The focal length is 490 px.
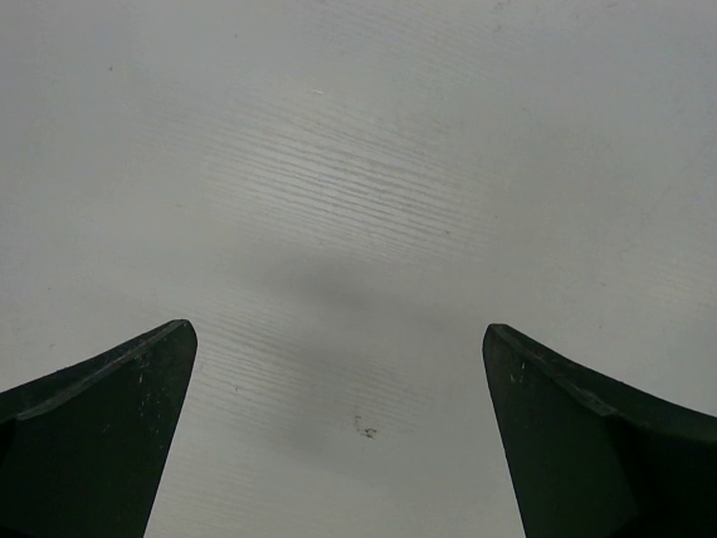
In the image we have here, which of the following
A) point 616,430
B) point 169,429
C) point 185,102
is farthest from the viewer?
point 185,102

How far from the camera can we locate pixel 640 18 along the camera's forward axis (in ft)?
0.947

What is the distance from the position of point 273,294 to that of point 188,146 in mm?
98

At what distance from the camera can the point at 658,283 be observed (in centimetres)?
29.9

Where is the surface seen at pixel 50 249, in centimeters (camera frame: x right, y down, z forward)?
(-17.8, -1.1, 28.1)

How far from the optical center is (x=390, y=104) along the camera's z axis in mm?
285

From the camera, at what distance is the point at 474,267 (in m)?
0.292

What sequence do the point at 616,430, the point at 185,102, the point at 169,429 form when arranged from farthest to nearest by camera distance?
the point at 185,102 > the point at 169,429 > the point at 616,430

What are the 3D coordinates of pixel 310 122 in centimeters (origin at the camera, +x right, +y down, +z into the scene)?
(-2.8, -8.4, 28.3)

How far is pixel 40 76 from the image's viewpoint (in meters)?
0.275

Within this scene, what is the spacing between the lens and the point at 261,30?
0.915 ft

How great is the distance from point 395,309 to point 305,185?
0.090 metres

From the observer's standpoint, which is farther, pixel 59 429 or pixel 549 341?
pixel 549 341

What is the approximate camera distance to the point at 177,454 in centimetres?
29.1

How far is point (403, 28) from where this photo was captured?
28.2 centimetres

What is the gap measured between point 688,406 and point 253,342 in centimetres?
27.3

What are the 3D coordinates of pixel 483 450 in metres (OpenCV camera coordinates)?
(0.077, 0.112, 0.300)

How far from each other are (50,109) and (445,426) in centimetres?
29.5

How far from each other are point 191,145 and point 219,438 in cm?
17.3

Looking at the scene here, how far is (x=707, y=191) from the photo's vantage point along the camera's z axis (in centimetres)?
29.7

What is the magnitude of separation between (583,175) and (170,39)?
25.2 cm

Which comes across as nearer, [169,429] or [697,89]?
[169,429]

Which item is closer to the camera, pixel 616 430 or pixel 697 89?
pixel 616 430
